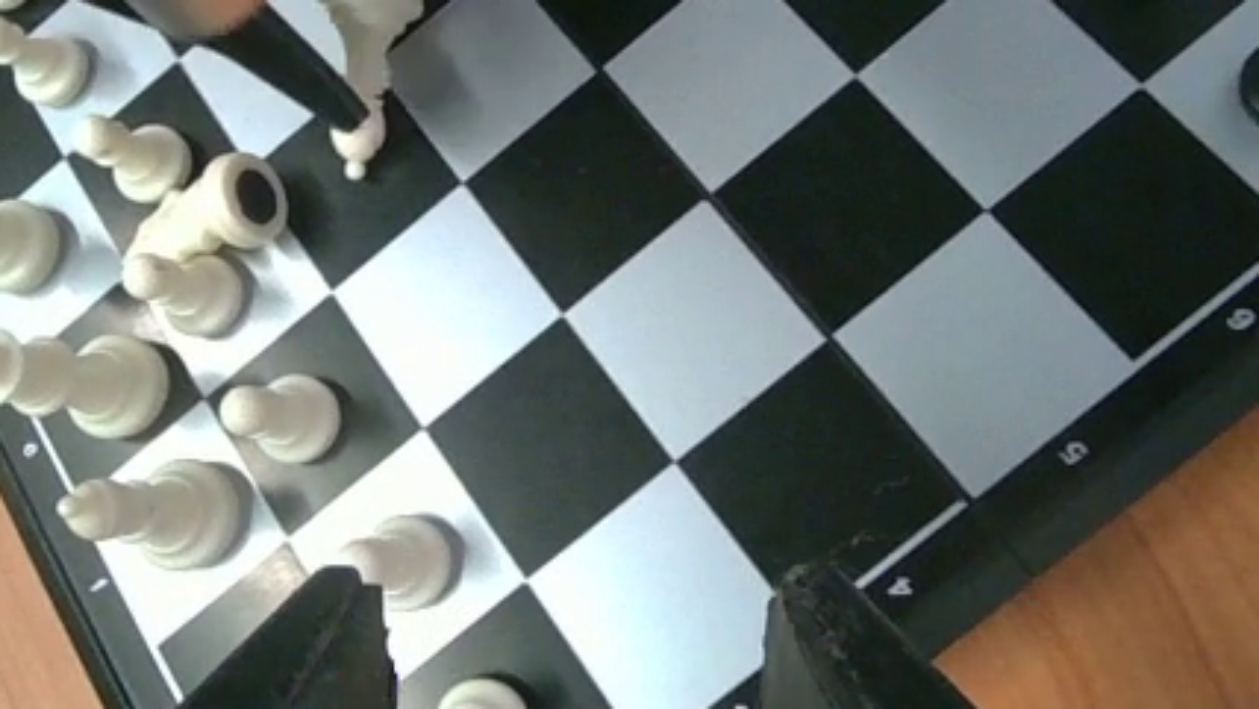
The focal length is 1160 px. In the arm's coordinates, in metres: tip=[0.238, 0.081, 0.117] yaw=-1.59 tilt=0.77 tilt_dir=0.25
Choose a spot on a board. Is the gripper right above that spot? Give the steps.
Board: pixel (825, 222)
Going straight down, the gripper lands at: (721, 601)
Gap right in the image ≈ 0.019 m
Gap up in the image ≈ 0.060 m
Image right, in the arm's axes = (cos(yaw), sin(yaw)) = (cos(-1.59), sin(-1.59)) = (-0.019, -1.000)
Image up, in the arm's axes = (-sin(yaw), cos(yaw)) = (1.000, -0.019)
Move = gap right · image right + gap up · image up = 0.019 · (-0.019, -1.000) + 0.060 · (1.000, -0.019) = (0.060, -0.020) m
New position = tip + move = (0.238, 0.081) + (0.060, -0.020) = (0.298, 0.061) m
Distance to move = √(0.060² + (-0.020)²) = 0.063 m
Lined up (within 0.02 m)? 0.063 ≥ 0.02, so no
